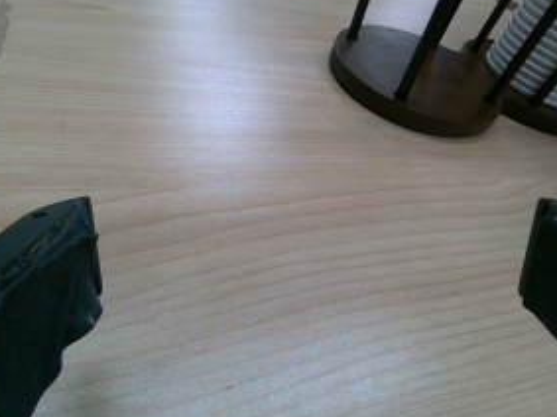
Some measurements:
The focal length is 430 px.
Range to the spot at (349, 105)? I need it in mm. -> 235 millimeters
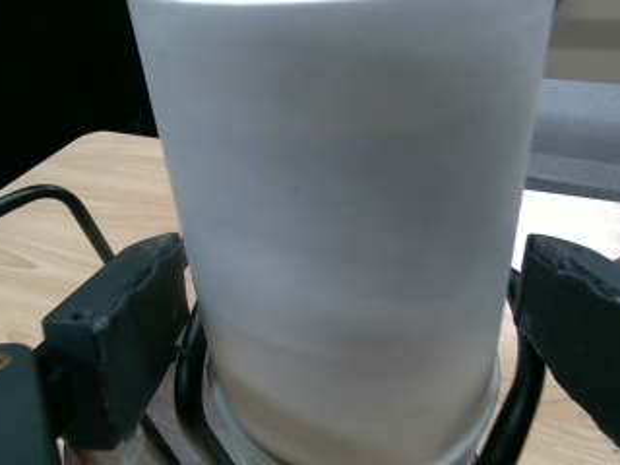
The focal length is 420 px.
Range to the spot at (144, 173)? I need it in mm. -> 416 millimeters
